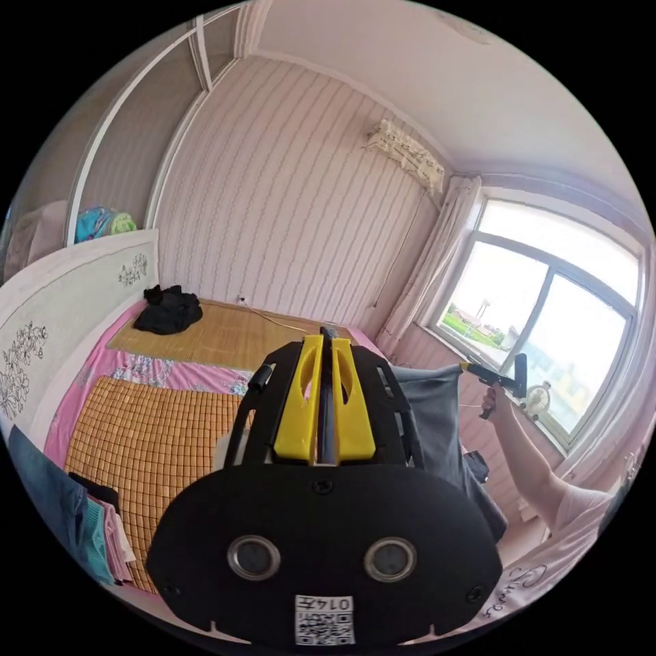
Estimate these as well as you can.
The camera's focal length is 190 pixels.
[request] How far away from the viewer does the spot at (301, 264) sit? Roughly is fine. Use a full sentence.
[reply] The scene depth at the spot at (301, 264) is 134cm.
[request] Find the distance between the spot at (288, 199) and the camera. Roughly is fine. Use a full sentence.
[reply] The spot at (288, 199) appears at a camera distance of 108cm.
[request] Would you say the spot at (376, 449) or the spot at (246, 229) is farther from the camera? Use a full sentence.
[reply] Of the spot at (376, 449) and the spot at (246, 229), the one farther from the camera is the spot at (246, 229).
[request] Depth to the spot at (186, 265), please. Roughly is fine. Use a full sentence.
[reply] The camera is separated from the spot at (186, 265) by 102cm.
